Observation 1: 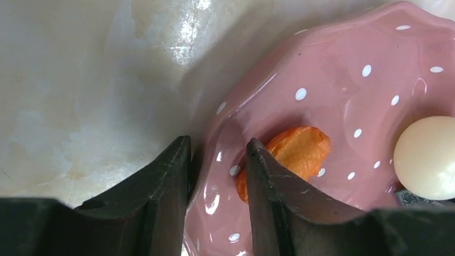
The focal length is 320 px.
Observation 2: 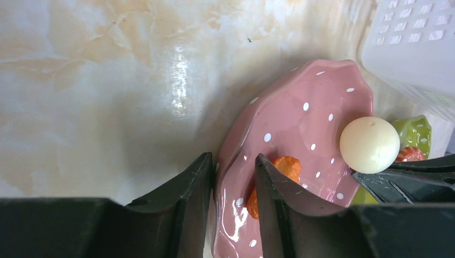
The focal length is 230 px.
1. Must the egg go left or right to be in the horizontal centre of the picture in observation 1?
Left.
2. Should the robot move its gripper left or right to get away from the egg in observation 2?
Left.
